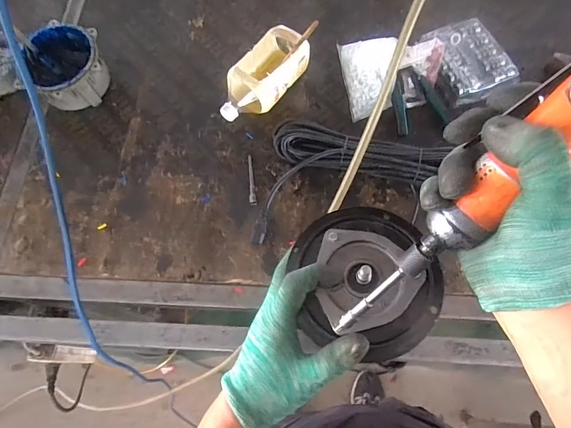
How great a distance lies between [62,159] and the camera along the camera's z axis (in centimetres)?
70.3

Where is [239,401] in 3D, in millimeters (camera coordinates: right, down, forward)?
(-40, 162, 328)

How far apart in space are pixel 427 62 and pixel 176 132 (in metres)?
0.511

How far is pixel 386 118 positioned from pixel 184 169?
0.399 metres

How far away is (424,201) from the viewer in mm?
252

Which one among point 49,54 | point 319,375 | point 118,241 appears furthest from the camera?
point 49,54

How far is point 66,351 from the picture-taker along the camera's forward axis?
0.748 metres

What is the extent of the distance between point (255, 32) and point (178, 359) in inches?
43.32

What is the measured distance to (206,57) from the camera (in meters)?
0.803

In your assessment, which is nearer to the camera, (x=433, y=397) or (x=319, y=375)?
(x=319, y=375)

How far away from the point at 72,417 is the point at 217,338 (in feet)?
3.442

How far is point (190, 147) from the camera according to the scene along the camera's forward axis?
722 mm

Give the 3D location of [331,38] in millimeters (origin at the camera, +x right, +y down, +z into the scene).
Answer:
(99, -376, 812)

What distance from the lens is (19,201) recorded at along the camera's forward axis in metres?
0.685

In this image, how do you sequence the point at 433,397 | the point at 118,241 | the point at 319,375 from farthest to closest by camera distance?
the point at 433,397 > the point at 118,241 > the point at 319,375

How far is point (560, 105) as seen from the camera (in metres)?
0.219

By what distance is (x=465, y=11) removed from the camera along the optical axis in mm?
862

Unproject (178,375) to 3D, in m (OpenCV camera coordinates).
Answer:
(-0.373, 0.563, 1.315)

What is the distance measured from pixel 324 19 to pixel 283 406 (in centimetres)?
78.9

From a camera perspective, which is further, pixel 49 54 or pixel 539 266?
pixel 49 54

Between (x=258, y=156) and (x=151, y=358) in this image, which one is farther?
(x=151, y=358)

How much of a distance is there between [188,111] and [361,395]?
104.7cm

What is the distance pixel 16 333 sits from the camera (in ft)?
2.025
